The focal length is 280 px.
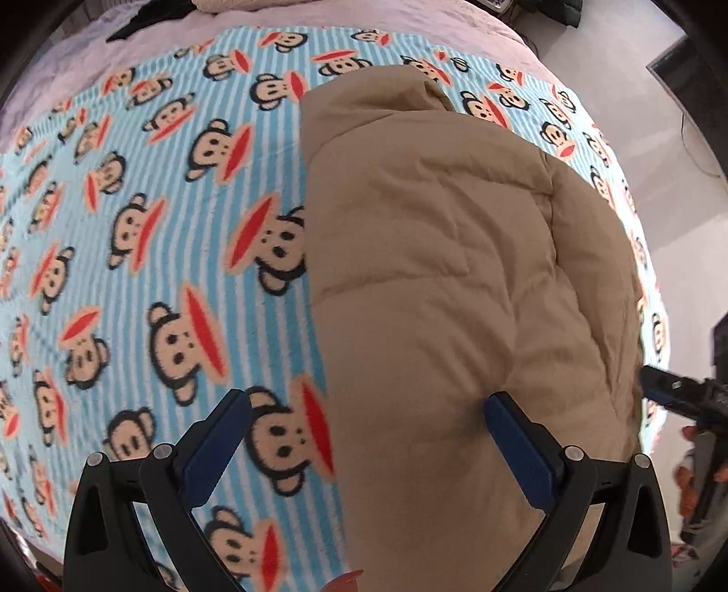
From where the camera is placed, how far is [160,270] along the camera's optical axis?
0.619ft

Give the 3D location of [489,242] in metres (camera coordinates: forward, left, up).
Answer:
(0.122, -0.058, 0.032)

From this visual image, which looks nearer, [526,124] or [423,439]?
[423,439]

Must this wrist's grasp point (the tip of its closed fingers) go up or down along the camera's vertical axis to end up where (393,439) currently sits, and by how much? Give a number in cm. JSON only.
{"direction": "down", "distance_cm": 1.9}

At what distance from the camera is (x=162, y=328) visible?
18.0cm

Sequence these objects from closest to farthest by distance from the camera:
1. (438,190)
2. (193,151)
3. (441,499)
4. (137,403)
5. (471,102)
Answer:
(441,499), (438,190), (137,403), (193,151), (471,102)

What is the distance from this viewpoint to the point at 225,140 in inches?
8.69

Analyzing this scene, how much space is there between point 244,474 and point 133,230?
237 millimetres

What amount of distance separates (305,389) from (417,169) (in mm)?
158

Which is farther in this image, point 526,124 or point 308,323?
point 526,124

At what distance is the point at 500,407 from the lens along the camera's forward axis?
0.094 meters

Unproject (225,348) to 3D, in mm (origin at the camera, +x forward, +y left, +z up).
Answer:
(187, 104, -28)

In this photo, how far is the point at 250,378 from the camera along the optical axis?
18.6 cm

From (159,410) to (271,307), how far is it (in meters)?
0.128

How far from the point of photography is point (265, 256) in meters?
0.209

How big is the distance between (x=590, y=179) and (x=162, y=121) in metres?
0.628

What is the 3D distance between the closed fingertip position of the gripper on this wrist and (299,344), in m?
0.084

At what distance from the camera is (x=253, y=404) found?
182mm

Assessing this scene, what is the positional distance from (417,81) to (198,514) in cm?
35.5

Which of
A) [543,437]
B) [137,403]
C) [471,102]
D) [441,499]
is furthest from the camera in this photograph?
[471,102]

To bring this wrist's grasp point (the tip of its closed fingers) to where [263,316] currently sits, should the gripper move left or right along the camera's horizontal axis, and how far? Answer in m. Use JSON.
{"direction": "left", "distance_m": 0.076}

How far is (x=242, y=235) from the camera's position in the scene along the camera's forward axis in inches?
8.21

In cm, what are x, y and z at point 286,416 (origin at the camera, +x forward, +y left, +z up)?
(18.5, 5.7, -7.6)

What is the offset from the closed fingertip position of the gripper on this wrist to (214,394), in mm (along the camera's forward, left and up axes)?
(48, 111, -27)

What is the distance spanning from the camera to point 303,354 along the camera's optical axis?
0.648 ft

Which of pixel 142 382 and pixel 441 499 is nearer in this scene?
pixel 441 499

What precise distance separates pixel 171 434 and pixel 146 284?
4.91 inches
